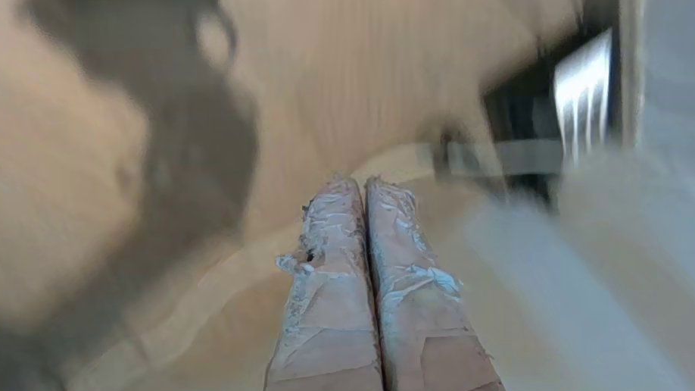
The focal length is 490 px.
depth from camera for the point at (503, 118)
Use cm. 67.4 centimeters
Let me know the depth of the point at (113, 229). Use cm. 55.5 centimeters
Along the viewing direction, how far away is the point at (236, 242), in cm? 64.5 centimeters
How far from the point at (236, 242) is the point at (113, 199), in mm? 171 millimeters
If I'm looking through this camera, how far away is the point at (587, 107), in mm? 694 millimeters
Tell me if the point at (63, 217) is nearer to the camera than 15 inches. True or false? false
